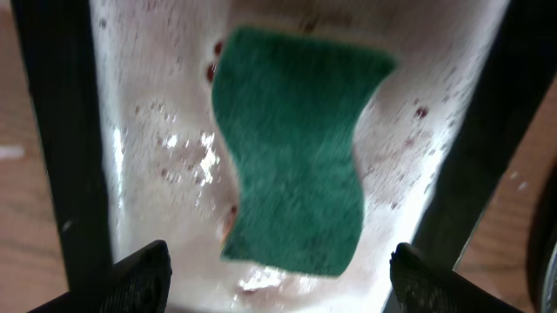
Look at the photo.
real distance pixel <101, 283> to pixel <265, 72>: 3.5 in
farther from lens, pixel <101, 283> or pixel <70, 15>: pixel <70, 15>
pixel <166, 286> z-depth: 3.7 in
pixel <18, 231> to pixel <278, 154> dist: 7.3 in
pixel <472, 69> distance to camera: 5.0 in
